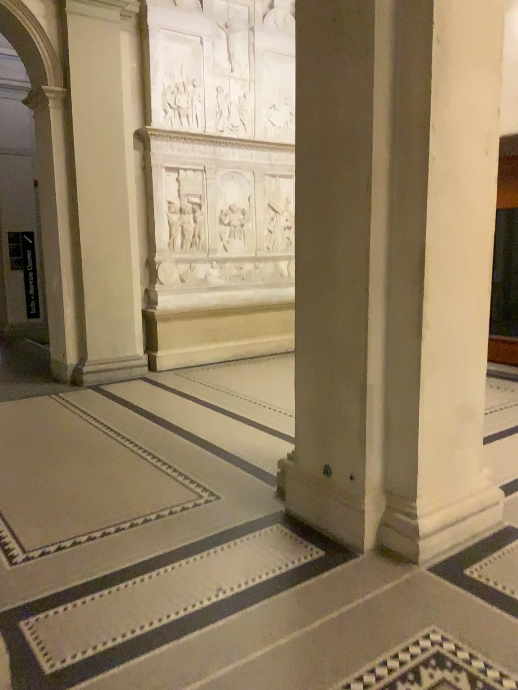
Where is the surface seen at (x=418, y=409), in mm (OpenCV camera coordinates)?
(784, 354, 2820)

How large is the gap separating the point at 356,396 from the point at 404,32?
170cm

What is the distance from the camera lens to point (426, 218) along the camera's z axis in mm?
2668

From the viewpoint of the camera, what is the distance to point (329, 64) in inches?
109

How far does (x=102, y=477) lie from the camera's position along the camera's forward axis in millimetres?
3768

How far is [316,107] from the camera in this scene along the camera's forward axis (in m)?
2.87

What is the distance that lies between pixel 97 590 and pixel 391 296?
75.8 inches

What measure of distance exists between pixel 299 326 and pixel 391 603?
1426 millimetres

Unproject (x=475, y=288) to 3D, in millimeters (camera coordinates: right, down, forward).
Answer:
(1116, -252, 2965)

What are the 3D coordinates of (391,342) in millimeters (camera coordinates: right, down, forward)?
(666, 24, 2877)

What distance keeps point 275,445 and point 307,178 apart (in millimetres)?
2192

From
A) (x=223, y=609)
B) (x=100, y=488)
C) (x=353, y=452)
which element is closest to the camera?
(x=223, y=609)

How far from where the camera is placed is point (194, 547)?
289 cm

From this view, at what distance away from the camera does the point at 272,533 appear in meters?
3.03

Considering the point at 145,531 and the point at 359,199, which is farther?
the point at 145,531

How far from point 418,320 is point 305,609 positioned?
1389mm

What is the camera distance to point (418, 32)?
8.48 feet

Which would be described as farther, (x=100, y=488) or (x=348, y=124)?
(x=100, y=488)

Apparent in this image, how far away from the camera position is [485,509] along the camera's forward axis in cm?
310

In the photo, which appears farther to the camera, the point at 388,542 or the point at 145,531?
the point at 145,531

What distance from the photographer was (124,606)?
7.97ft

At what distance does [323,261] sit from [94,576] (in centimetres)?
187

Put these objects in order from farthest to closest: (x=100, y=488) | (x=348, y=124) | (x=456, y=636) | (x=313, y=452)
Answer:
(x=100, y=488), (x=313, y=452), (x=348, y=124), (x=456, y=636)
